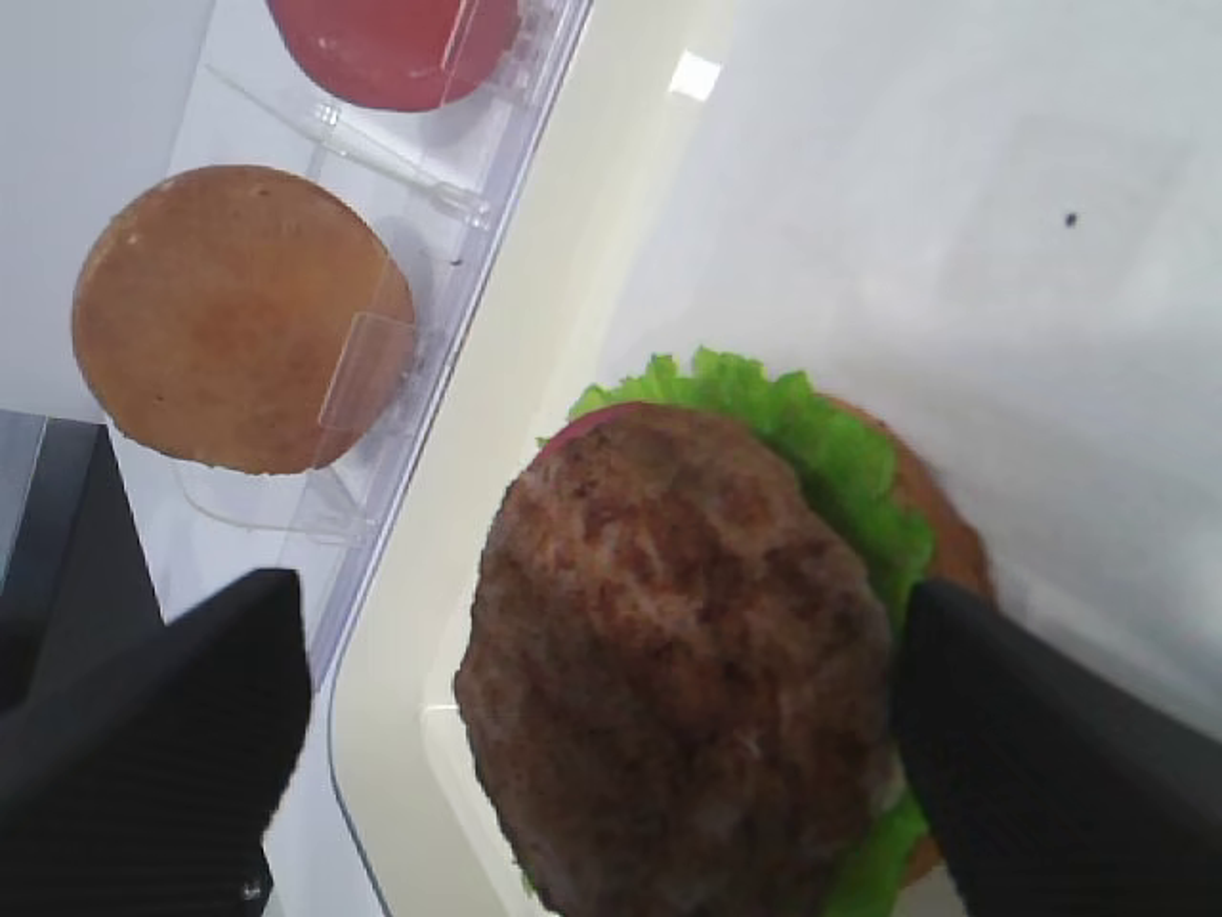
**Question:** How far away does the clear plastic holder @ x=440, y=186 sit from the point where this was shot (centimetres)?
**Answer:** 31.3 cm.

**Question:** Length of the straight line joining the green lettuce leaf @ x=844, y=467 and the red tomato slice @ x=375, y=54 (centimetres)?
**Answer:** 19.4 cm.

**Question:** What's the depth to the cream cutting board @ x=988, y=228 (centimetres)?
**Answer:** 15.8 cm.

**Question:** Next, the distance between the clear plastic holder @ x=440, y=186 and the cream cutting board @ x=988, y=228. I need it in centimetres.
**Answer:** 20.3 cm.

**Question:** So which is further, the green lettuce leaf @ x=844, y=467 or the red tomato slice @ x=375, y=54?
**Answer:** The red tomato slice.

